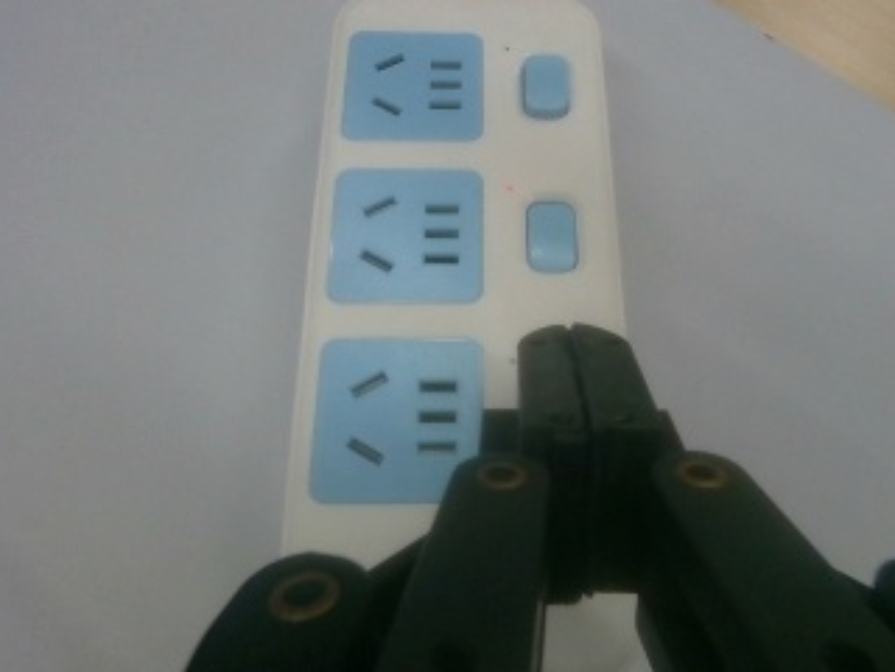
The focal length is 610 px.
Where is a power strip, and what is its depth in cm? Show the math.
Position in the image: (462, 256)
Edges: (311, 267), (620, 297)
Size in the image = sqrt((620 - 311)**2 + (297 - 267)**2) = 310 px
Physical size ~ 7.0 cm
Depth = focal length * physical size / size in the image = 610 * 7.0 / 310 = 13.8 cm
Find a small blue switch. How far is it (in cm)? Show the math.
Position in the image: (549, 217)
Edges: (531, 239), (575, 236)
Size in the image = sqrt((575 - 531)**2 + (239 - 236)**2) = 44 px
Physical size ~ 1.1 cm
Depth = focal length * physical size / size in the image = 610 * 1.1 / 44 = 15.2 cm
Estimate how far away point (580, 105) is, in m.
0.155
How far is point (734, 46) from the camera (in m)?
0.202
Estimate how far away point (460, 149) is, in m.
0.148
